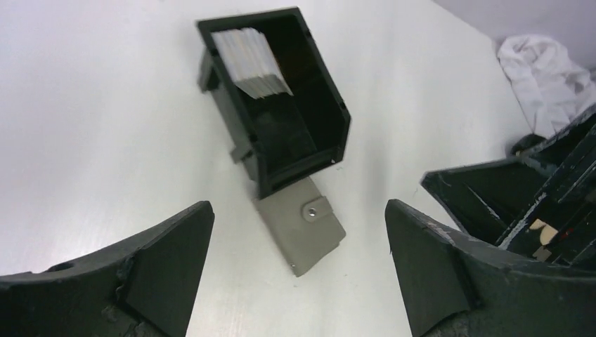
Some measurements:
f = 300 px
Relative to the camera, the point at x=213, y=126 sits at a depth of 34.6 cm.
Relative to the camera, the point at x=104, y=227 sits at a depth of 28.2 cm.
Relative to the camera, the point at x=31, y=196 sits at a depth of 26.3 cm.
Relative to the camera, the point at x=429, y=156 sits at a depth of 48.4 cm.
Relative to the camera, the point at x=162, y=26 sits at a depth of 34.3 cm.
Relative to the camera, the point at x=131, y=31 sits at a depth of 32.8 cm.
